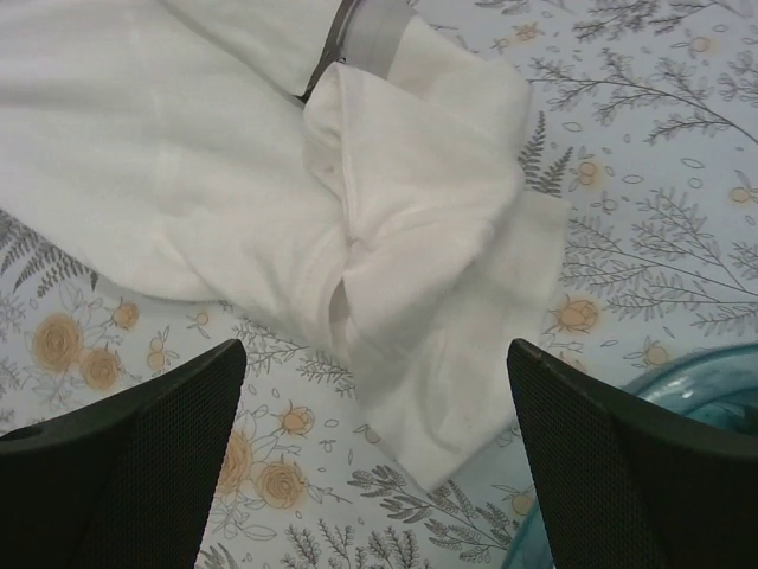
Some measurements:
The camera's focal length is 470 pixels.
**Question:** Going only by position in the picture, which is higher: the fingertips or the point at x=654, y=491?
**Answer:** the fingertips

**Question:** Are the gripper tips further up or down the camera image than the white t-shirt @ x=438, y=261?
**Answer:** down

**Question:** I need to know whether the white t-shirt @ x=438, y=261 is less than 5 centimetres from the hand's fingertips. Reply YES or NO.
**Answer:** NO

